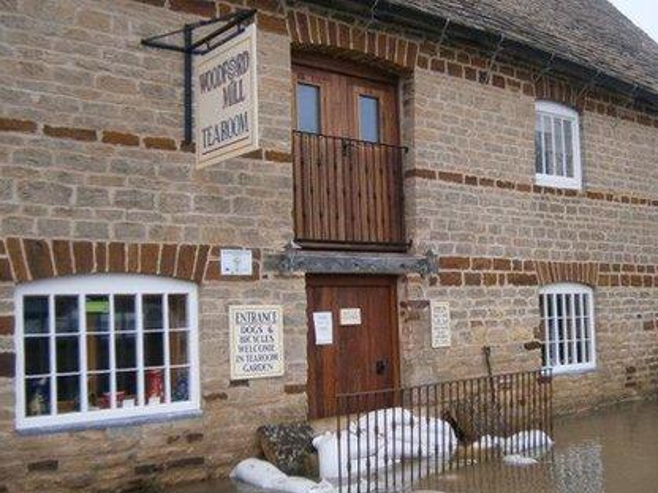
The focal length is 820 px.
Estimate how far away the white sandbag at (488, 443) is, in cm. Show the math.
Edges: (470, 444), (503, 443)
True span ≈ 35.8 cm
Span in pixels = √((503 - 470)² + (444 - 443)²) = 33 px
Depth = focal length × true span / span in pixels = 820 × 35.8 / 33 = 889.6 cm
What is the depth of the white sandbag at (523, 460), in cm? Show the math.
Edges: (503, 458), (538, 462)
True span ≈ 37.7 cm
Span in pixels = √((538 - 503)² + (462 - 458)²) = 35 px
Depth = focal length × true span / span in pixels = 820 × 37.7 / 35 = 883.3 cm
